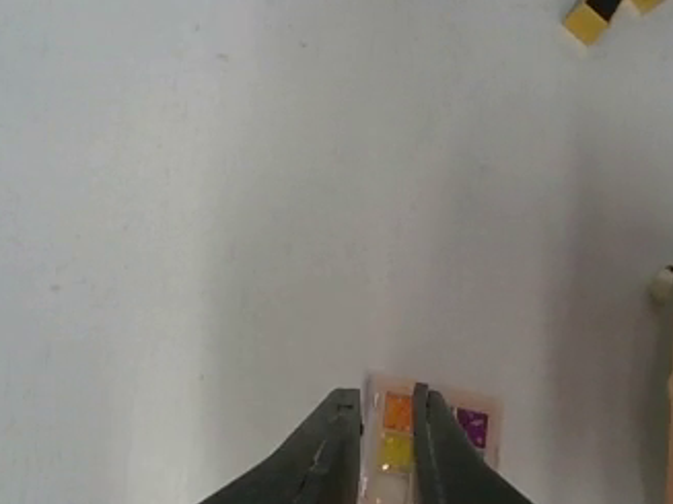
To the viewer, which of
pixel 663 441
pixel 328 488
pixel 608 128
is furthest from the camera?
pixel 608 128

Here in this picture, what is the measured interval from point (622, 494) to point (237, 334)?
0.221 m

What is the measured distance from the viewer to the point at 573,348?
1.416ft

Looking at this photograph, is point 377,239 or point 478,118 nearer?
point 377,239

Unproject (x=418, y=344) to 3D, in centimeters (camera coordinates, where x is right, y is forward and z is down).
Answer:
(4.2, 40.2, 4.7)

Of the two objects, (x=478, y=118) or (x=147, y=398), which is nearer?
(x=147, y=398)

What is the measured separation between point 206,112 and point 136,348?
0.402 feet

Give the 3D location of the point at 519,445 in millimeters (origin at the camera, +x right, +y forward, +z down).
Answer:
(94, 401, 99)

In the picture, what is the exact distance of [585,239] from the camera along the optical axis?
1.509ft

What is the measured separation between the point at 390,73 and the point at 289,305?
14.9 centimetres

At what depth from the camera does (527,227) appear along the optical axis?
0.449 m

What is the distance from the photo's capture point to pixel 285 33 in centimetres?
43.8

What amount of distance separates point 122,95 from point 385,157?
0.133m

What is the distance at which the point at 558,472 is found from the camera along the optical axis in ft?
1.323

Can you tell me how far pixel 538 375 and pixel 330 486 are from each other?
0.333 m

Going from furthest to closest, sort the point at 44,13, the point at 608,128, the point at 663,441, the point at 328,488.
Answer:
the point at 608,128 → the point at 663,441 → the point at 44,13 → the point at 328,488

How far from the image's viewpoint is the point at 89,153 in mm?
381

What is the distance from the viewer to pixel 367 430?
37.5 centimetres

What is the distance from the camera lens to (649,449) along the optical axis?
16.78 inches

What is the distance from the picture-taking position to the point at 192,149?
1.306 feet

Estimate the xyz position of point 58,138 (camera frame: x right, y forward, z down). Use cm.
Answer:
(-12.3, 37.9, -5.0)

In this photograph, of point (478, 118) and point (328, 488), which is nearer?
point (328, 488)

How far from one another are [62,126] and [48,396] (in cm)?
12.3
